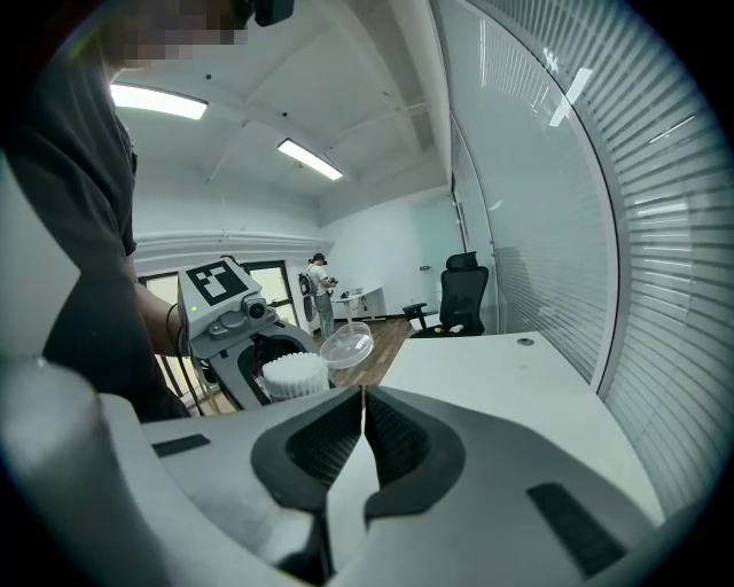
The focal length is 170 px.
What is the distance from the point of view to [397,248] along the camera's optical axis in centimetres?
333.8

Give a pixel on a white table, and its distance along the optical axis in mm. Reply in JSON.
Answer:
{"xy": [481, 377], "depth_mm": 424}

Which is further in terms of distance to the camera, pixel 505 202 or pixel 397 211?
pixel 397 211

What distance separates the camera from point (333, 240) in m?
3.895

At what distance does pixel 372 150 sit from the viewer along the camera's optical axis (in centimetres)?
266.5

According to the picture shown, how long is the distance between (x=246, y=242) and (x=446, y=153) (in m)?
3.080

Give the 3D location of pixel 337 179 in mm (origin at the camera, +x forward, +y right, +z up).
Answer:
(3308, -668, 2596)

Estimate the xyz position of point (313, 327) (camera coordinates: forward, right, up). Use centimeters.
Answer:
(361.3, -117.9, -61.1)

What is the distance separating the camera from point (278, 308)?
10.625 feet

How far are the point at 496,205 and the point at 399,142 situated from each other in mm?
2865

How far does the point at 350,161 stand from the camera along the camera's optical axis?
111.55 inches

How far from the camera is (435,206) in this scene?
288.6 centimetres

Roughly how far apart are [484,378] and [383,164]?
158.54 inches

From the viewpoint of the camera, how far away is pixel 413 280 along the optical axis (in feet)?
10.985

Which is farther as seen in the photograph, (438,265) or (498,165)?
(438,265)

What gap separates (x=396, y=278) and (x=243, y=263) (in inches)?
111.86

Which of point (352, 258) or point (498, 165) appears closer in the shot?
point (498, 165)

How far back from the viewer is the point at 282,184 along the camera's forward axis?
113.46 inches
